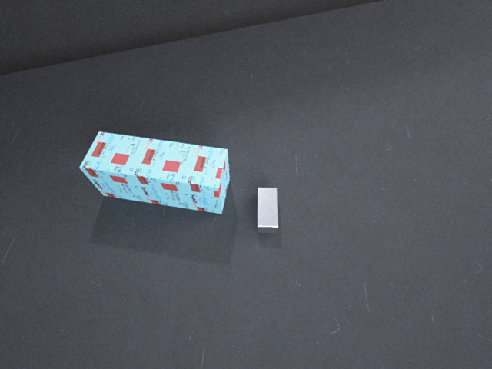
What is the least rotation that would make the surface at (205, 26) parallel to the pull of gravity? 0°.
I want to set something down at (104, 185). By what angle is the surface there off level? 90°.
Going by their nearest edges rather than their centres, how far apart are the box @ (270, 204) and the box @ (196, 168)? 4.0 centimetres.
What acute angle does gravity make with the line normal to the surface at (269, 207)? 0°.
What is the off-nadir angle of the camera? 31°.
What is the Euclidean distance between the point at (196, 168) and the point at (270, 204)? 9.8 centimetres.
